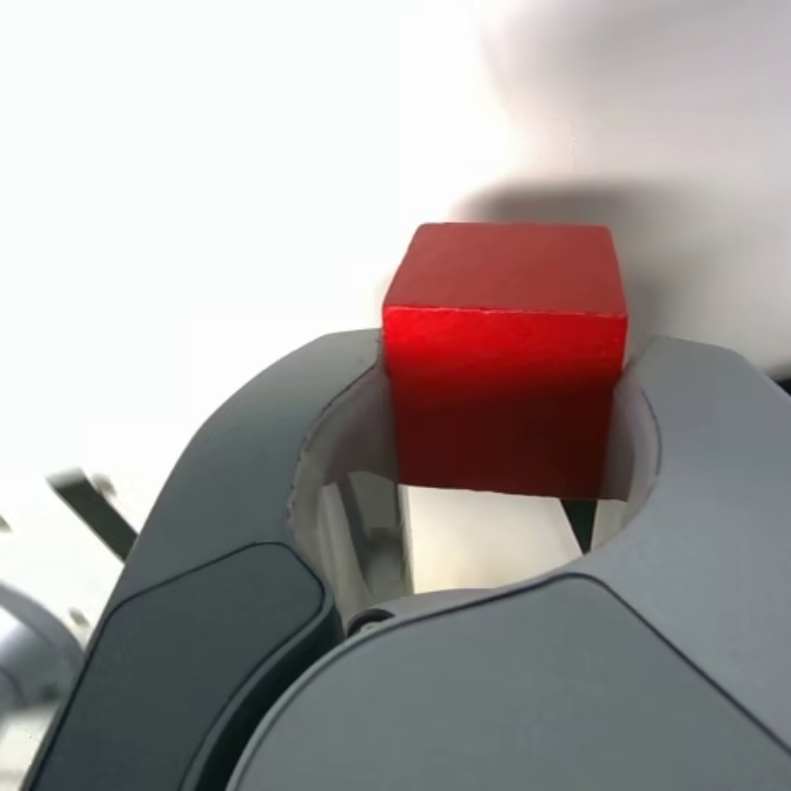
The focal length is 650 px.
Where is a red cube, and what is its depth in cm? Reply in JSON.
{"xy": [505, 313], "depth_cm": 9.9}
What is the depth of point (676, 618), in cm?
5.8
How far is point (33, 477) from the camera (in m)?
0.262
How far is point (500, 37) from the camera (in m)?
0.151
